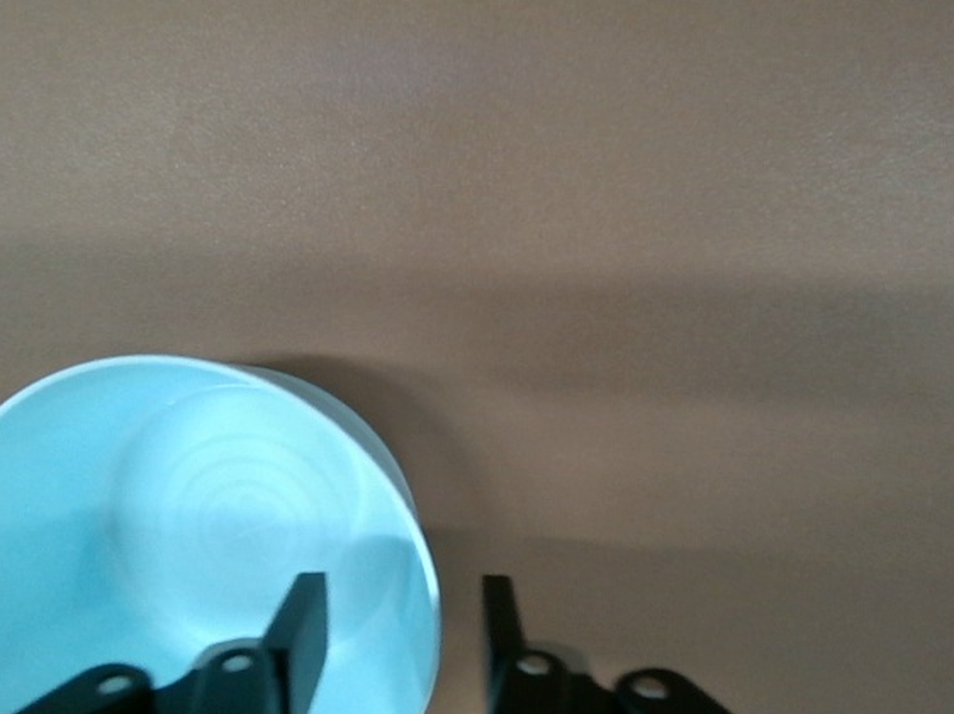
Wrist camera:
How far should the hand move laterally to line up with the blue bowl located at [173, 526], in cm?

6.7 centimetres to the left

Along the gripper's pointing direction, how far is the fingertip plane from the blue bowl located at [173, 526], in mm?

~23 millimetres

